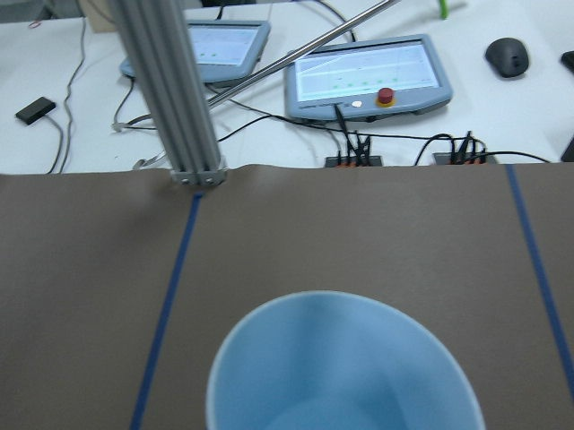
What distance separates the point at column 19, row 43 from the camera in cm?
104.5 cm.
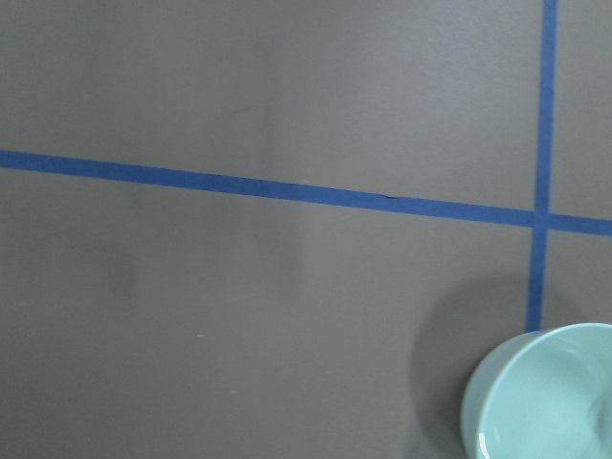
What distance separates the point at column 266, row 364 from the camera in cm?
25.5 cm.
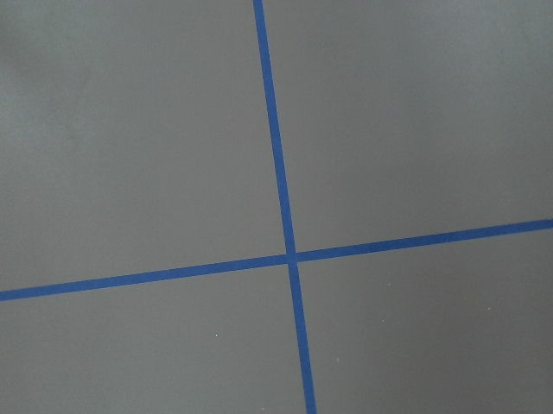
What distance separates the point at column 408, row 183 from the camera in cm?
42.2 cm.
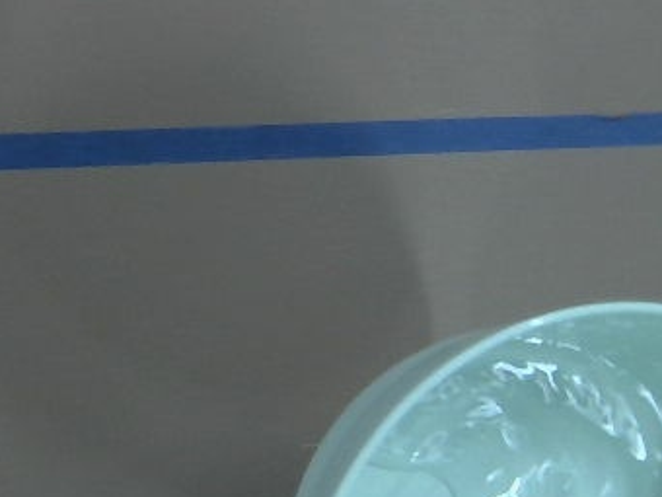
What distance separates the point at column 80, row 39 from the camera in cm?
24.1 cm.
